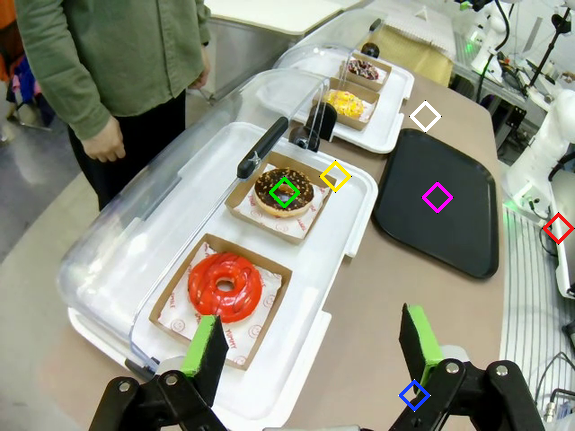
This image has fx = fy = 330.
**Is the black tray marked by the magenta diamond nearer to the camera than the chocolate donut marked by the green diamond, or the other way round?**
The chocolate donut

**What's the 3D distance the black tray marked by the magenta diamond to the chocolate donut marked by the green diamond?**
317 millimetres

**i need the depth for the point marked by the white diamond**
779 millimetres

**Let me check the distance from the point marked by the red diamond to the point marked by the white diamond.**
547 millimetres

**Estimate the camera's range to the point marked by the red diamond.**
737 millimetres

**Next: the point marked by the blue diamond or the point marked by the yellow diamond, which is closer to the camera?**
The point marked by the blue diamond

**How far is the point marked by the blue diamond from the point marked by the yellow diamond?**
386 millimetres

